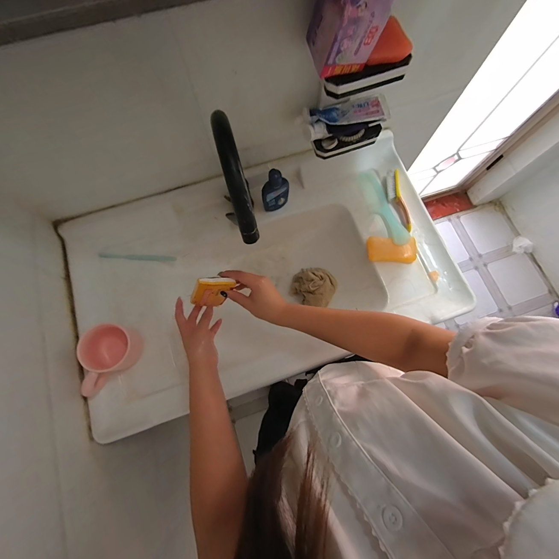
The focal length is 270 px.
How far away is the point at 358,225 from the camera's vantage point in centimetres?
64.0

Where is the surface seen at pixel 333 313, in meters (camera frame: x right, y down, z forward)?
(0.084, 0.052, 0.417)

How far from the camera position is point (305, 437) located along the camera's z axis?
26.9 cm

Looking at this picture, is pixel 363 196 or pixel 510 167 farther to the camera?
pixel 510 167

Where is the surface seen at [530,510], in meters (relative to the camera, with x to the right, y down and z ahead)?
(0.103, 0.095, 0.110)

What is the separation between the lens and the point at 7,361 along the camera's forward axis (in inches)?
15.52

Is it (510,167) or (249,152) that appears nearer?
(249,152)

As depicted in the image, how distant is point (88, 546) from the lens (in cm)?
42.0

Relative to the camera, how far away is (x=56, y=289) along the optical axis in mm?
529

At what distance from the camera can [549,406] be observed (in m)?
0.16

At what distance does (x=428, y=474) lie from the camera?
0.571ft

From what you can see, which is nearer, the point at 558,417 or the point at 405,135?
the point at 558,417

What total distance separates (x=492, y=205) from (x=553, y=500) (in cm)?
197.2

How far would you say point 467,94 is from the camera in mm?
959

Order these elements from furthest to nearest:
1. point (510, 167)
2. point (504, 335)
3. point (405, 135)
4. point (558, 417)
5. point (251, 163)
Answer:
point (510, 167), point (405, 135), point (251, 163), point (504, 335), point (558, 417)

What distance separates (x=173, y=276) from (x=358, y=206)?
47.7 centimetres

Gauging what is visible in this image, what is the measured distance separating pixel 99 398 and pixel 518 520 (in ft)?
1.98

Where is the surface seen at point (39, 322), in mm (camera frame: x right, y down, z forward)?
(-418, 75, 464)

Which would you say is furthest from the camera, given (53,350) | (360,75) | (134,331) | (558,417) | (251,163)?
(251,163)

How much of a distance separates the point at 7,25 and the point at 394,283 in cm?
65.5

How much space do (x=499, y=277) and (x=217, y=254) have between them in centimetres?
175.7

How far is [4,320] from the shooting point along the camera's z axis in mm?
411

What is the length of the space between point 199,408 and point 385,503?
0.29 metres
